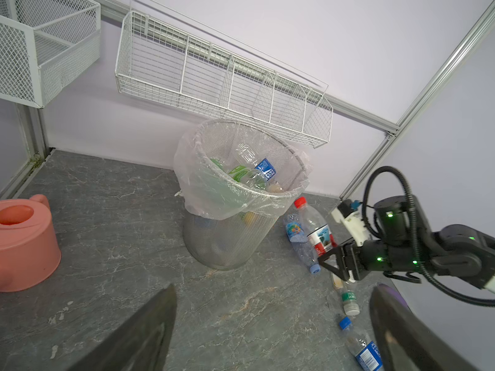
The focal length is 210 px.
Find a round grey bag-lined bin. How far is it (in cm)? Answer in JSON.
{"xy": [232, 211], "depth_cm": 37.3}
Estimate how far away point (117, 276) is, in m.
0.434
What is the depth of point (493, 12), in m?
0.650
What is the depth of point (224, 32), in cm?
54.5
